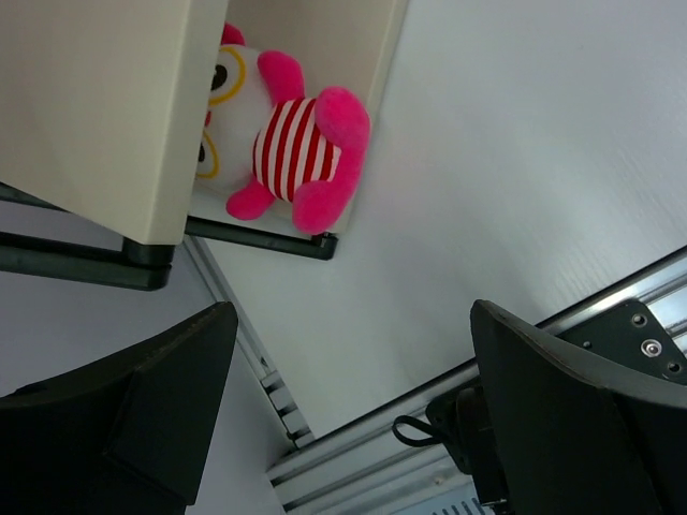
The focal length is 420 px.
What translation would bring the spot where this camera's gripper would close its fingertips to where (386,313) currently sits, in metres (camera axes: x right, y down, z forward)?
(0.035, 0.034, 0.251)

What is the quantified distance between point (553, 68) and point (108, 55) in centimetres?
30.9

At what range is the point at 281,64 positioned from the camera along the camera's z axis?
32.0cm

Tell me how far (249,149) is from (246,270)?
0.169 m

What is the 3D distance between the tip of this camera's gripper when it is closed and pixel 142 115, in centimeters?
13.8

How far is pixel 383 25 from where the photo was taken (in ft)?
1.164

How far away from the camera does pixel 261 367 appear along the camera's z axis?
49.4 cm

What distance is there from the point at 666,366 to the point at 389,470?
0.255 meters

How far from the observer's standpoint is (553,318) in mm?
345

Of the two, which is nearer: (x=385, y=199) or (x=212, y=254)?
(x=385, y=199)

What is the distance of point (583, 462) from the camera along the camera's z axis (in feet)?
0.249

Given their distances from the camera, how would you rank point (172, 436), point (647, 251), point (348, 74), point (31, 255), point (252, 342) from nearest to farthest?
point (172, 436)
point (31, 255)
point (647, 251)
point (348, 74)
point (252, 342)

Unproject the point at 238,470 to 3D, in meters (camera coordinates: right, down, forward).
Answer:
(-0.119, 0.230, 0.451)

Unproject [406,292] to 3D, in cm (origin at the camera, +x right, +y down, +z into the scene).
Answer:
(5.3, 3.2, 39.1)

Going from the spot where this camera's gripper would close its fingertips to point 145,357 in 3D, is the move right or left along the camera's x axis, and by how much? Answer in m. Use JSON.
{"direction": "left", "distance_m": 0.047}

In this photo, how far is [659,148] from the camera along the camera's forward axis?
30.3 centimetres

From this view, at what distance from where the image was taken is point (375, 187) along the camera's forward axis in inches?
15.53

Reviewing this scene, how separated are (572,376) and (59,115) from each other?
0.263 m

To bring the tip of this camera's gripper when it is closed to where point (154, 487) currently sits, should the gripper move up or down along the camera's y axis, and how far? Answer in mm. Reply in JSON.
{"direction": "down", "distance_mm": 31}

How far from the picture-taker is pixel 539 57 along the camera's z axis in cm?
33.0

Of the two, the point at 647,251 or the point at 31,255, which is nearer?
the point at 31,255

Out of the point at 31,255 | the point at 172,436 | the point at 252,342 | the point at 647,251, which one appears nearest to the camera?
the point at 172,436

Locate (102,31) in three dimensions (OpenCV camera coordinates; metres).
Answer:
(-0.121, -0.111, 0.203)

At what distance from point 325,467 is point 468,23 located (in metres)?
0.446

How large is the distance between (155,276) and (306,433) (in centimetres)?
31.9

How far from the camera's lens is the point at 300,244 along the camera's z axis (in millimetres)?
390

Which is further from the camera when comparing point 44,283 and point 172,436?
point 44,283
